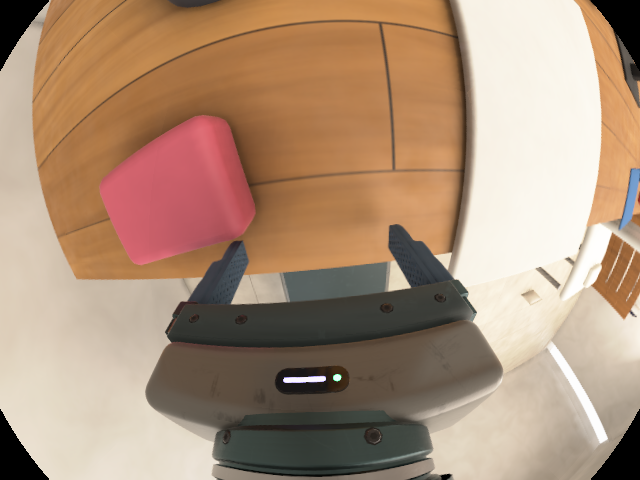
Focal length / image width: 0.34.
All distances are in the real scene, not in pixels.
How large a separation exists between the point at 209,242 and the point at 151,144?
0.082m

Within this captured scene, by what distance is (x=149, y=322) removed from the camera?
0.768 m

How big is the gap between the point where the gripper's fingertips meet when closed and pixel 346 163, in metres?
0.068

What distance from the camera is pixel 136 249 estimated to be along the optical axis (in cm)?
13.8

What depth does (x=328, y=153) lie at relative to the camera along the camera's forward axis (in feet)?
0.525

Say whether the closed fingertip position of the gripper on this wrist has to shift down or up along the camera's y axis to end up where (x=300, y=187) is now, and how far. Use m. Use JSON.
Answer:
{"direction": "up", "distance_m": 0.045}

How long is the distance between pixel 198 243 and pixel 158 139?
0.259 ft

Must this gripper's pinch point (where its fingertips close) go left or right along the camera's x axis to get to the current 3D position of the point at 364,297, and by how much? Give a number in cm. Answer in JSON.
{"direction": "right", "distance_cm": 1.9}

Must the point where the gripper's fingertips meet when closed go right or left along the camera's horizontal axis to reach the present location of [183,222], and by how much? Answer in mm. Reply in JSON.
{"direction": "left", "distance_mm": 91}

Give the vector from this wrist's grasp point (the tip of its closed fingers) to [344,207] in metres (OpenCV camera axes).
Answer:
(0.023, -0.030, 0.017)

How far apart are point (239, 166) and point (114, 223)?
0.123m

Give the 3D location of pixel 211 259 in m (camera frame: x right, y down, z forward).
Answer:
(-0.110, 0.020, 0.201)

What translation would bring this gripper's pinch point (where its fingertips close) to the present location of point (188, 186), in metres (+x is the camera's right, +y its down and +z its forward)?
(-0.081, -0.037, -0.046)

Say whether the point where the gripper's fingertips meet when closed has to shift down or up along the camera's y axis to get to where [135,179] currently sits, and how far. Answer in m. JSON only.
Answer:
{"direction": "up", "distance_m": 0.046}

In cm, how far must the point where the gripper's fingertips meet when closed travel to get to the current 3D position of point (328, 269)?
64.7

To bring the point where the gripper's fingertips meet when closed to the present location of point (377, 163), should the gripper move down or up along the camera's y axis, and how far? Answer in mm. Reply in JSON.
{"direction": "up", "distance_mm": 65}

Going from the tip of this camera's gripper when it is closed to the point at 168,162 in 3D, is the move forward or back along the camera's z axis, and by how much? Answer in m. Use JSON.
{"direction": "back", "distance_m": 0.054}

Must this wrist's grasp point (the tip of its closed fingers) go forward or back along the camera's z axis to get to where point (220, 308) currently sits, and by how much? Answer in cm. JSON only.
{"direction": "back", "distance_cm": 8.9}

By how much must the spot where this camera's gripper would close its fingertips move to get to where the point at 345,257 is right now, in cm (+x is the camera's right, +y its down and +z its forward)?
(2.7, 1.3, 4.0)

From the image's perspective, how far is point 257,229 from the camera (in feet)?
0.616
